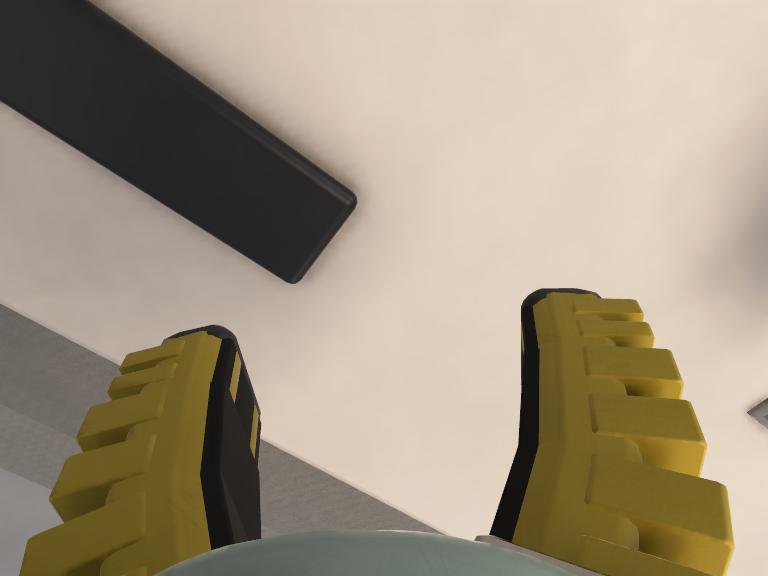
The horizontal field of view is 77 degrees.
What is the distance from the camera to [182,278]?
0.257 meters

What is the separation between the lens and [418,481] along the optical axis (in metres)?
0.329

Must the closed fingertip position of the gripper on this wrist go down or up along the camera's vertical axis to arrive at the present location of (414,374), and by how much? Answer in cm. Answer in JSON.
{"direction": "down", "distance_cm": 2.9}

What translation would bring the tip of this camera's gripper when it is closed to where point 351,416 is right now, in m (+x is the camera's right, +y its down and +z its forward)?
(-0.020, 0.059, 0.186)

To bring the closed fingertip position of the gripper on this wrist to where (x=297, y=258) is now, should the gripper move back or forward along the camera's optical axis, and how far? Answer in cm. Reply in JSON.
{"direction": "forward", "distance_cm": 12.2}

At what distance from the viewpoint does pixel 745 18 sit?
19.8 cm

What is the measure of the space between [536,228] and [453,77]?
0.276ft

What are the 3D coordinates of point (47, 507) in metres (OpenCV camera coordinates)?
(-1.030, 0.672, 1.464)

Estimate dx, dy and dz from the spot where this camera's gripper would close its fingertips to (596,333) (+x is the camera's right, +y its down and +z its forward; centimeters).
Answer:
(4.2, -1.4, -2.4)

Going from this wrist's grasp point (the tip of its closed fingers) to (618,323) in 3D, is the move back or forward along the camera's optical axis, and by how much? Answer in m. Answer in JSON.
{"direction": "back", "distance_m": 0.021}

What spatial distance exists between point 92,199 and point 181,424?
7.80 inches

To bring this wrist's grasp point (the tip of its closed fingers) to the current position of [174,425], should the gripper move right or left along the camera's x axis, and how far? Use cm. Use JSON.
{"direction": "left", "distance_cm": 3.7}

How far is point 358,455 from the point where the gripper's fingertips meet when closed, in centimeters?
22.1

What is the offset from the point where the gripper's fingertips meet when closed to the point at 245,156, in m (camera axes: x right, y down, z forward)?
(-0.062, -0.082, 0.098)

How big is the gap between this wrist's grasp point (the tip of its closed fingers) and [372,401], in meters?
0.186

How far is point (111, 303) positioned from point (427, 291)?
0.574 ft

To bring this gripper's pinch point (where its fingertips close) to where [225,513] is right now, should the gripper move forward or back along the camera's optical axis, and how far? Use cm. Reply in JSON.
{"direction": "back", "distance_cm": 4.6}

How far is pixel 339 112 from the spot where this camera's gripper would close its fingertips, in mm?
145

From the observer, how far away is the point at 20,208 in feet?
0.787

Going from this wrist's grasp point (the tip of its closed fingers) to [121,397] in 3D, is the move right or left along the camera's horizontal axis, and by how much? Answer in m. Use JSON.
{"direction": "left", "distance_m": 0.054}
